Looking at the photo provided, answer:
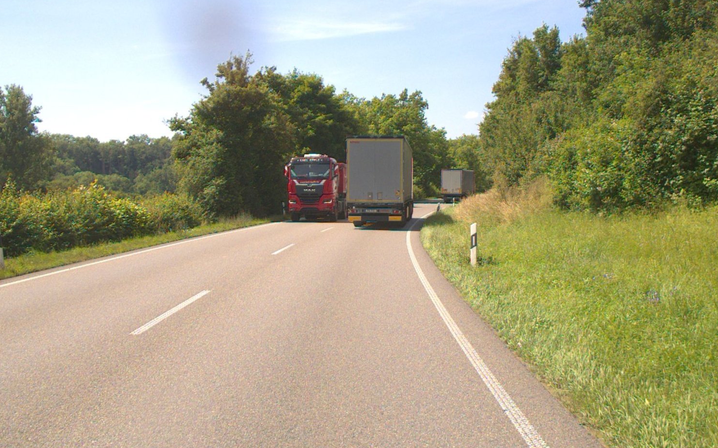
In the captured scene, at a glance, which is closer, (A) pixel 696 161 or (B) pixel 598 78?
(A) pixel 696 161

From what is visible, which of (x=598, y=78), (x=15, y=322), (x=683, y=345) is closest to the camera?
(x=683, y=345)

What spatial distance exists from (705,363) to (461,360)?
6.93 ft

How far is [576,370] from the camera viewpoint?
260 inches

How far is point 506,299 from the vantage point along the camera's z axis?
1044cm

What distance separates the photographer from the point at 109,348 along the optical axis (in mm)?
7801

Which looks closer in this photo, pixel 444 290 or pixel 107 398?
pixel 107 398

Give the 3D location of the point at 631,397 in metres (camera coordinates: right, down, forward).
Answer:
(1.91, 1.16, 5.52)

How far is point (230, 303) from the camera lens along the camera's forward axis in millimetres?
11035

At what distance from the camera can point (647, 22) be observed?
35.3 metres

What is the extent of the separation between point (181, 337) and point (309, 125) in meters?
60.0

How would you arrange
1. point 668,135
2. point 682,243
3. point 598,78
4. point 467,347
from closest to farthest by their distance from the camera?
point 467,347 < point 682,243 < point 668,135 < point 598,78

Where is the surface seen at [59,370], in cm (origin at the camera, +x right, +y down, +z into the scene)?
(-265, 123, 695)

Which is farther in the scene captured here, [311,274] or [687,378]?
[311,274]

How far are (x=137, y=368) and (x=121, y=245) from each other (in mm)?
16501

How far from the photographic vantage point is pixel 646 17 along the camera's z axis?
3518cm

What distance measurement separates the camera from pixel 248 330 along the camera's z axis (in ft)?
29.1

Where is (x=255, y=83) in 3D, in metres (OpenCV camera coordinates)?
(-7.19, -9.30, 53.78)

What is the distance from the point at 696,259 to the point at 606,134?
396 inches

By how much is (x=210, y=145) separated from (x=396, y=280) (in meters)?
31.3

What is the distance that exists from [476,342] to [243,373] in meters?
2.72

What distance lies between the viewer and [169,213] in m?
32.3

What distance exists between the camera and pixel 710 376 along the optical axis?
6031 millimetres
